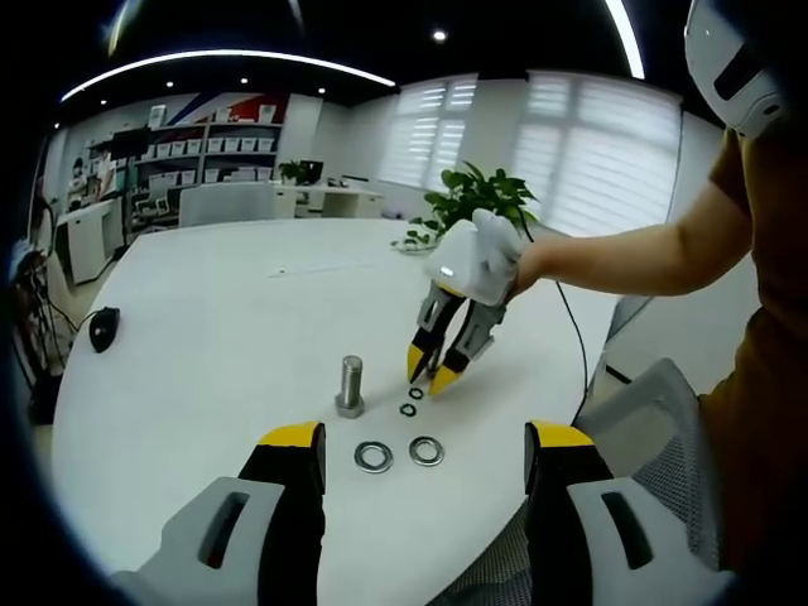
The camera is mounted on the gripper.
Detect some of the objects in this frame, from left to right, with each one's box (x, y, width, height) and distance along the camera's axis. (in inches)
1. white storage bin: [256, 138, 18, 15]; 127.1 in
2. white storage bin: [256, 167, 15, 15]; 138.2 in
3. green potted plant: [278, 160, 26, 24]; 104.0 in
4. black computer monitor: [298, 160, 25, 26]; 112.3 in
5. white window blind: [379, 77, 97, 112]; 116.2 in
6. green potted plant: [391, 162, 147, 89]; 32.8 in

